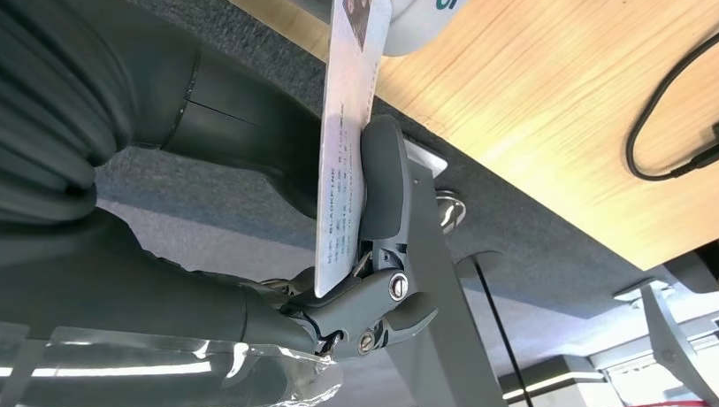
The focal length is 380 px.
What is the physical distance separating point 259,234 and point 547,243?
1564mm

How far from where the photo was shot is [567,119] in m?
0.230

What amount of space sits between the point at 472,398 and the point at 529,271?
1.679 m

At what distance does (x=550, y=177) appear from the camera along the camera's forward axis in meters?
0.275

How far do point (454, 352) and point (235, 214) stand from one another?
90.3cm

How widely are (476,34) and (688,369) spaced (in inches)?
138.51

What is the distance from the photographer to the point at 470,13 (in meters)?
0.164

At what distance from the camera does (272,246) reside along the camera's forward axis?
1622 millimetres

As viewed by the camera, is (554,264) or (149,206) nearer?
(149,206)

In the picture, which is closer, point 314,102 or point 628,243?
point 628,243

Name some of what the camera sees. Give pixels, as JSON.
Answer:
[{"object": "ID card", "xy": [346, 145]}]

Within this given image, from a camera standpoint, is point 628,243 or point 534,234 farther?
point 534,234

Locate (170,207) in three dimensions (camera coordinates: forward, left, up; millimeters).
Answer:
(1320, 660, -14)

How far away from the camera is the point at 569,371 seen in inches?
174.83

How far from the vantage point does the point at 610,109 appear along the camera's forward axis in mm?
229

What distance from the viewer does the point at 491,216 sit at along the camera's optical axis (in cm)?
177.4

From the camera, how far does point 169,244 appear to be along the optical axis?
4.863 ft

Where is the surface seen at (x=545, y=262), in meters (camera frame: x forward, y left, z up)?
(2.306, -1.131, -0.359)
